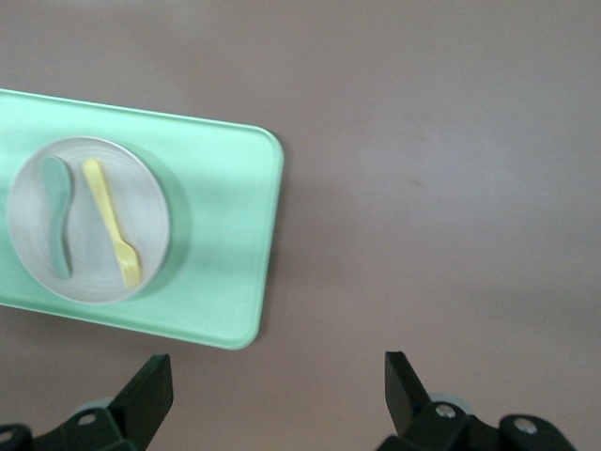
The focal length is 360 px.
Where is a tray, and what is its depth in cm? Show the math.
Location: (216, 169)
Edges: (112, 325), (144, 111)
Size in pixels = sqrt((144 - 112)**2 + (325 - 111)**2) = 216 px
Real size ~ 26.9 cm
Distance = focal length * real size / size in pixels = 360 * 26.9 / 216 = 44.8 cm
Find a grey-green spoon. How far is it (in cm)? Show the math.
Location: (54, 171)
Edges: (53, 157), (67, 278)
Size in pixels = sqrt((67 - 53)**2 + (278 - 157)**2) = 122 px
Real size ~ 14.8 cm
Distance = focal length * real size / size in pixels = 360 * 14.8 / 122 = 43.7 cm
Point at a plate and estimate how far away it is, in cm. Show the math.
Location: (95, 282)
Edges: (28, 159), (149, 281)
Size in pixels = sqrt((149 - 28)**2 + (281 - 159)**2) = 172 px
Real size ~ 19.6 cm
Distance = focal length * real size / size in pixels = 360 * 19.6 / 172 = 41.0 cm
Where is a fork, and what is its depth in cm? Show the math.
Location: (126, 254)
Edges: (89, 158), (136, 285)
Size in pixels = sqrt((136 - 89)**2 + (285 - 158)**2) = 135 px
Real size ~ 16.0 cm
Distance = focal length * real size / size in pixels = 360 * 16.0 / 135 = 42.7 cm
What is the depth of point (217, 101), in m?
0.415
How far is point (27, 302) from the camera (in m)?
0.464
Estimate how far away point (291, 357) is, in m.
0.450
